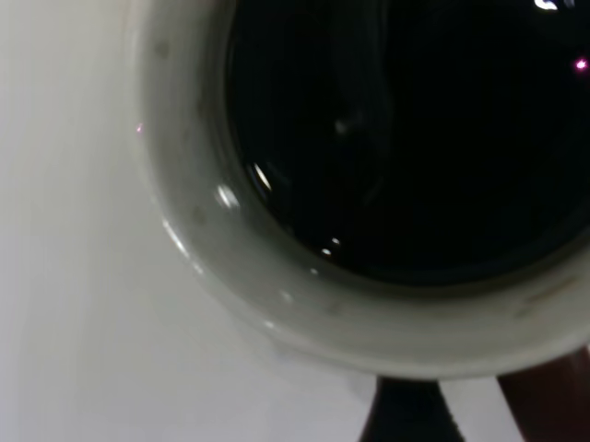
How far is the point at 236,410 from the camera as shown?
0.222 m

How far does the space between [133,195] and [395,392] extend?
147 millimetres

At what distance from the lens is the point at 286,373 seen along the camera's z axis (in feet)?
0.697

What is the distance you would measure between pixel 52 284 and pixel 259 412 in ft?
0.322

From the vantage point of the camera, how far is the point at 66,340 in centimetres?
23.5

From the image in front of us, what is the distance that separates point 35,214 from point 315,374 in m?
0.126

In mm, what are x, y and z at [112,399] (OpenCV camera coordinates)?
(-78, 71, 236)

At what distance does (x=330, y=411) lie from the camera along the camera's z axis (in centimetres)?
21.1

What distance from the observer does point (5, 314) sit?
0.240 metres

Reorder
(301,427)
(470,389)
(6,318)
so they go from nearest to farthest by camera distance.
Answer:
(470,389), (301,427), (6,318)

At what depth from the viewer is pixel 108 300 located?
225mm

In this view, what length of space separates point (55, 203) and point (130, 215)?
3.2cm

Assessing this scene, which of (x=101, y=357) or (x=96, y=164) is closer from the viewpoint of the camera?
(x=96, y=164)

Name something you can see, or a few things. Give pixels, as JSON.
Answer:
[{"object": "dark coffee", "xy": [407, 138]}]

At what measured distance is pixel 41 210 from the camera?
0.734ft

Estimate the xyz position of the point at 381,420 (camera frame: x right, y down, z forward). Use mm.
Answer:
(12, 29, 85)

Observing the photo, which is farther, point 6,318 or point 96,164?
point 6,318

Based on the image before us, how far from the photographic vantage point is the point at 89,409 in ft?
0.788
